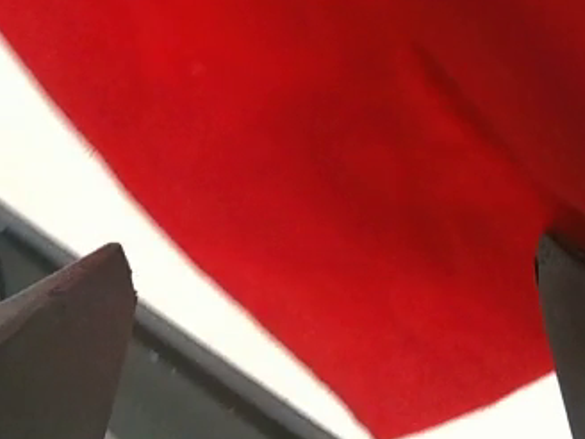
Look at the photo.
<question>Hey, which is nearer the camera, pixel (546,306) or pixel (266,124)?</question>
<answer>Pixel (546,306)</answer>
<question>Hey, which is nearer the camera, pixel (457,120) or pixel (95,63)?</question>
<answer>Pixel (457,120)</answer>
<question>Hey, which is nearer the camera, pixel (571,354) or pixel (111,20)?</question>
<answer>Pixel (571,354)</answer>
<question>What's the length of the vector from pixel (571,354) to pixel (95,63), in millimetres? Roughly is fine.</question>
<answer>172 mm</answer>
